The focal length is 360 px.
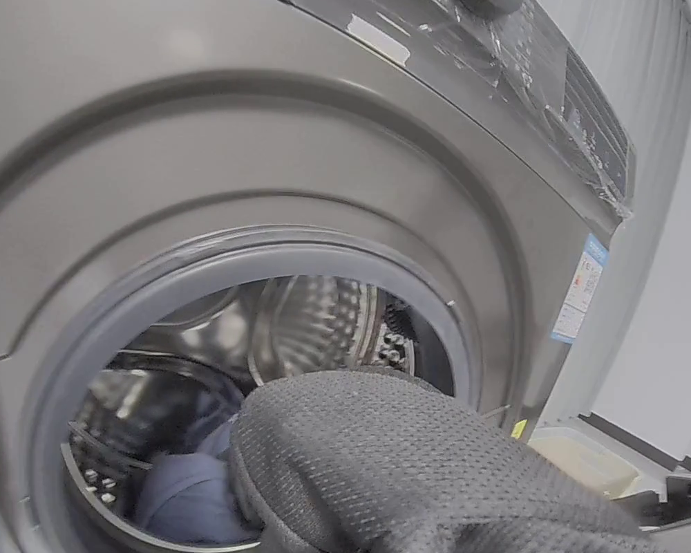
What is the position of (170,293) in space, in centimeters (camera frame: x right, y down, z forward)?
(-7.5, 0.5, 14.9)

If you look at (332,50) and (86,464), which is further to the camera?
(86,464)

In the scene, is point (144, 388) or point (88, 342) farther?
point (144, 388)

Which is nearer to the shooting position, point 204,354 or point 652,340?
point 204,354

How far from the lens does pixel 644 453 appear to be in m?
1.623

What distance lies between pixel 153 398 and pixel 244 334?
15.7cm

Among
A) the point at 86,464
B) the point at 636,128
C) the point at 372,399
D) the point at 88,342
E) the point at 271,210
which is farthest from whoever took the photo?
the point at 636,128

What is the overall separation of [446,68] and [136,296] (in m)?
0.185

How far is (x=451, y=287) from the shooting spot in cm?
23.4

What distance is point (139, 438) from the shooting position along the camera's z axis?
0.451 metres

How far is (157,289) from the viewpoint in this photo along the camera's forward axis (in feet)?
0.478

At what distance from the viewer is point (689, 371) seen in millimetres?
1564

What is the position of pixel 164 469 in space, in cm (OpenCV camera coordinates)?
(-20.7, 20.0, 34.1)

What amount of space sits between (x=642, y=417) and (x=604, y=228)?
7.785ft

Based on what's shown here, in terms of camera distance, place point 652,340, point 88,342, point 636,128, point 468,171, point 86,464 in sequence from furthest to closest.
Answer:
point 652,340
point 636,128
point 86,464
point 468,171
point 88,342

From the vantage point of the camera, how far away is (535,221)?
0.249 metres

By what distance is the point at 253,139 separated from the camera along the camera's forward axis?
15.7 cm

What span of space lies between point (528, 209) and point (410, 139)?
112 mm

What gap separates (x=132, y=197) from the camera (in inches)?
5.54

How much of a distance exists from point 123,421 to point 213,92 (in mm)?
463

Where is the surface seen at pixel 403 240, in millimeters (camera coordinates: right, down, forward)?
(33, -21, 209)

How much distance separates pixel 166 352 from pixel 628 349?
8.574ft

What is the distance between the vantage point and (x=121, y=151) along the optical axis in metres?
0.133
